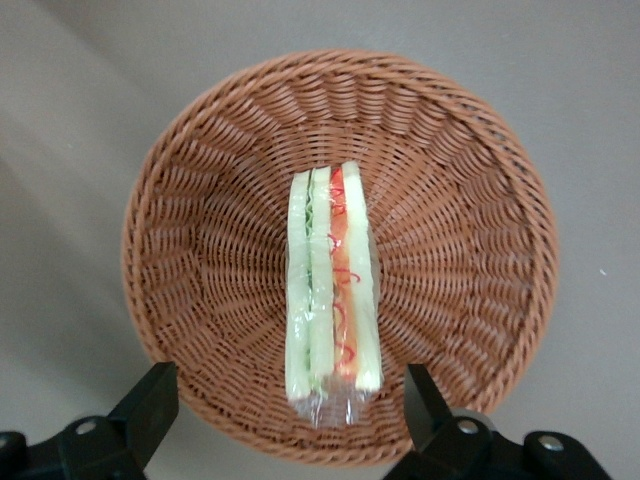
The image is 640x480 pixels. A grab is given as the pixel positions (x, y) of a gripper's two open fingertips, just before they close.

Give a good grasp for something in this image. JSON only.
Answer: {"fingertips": [[278, 353], [392, 329]]}

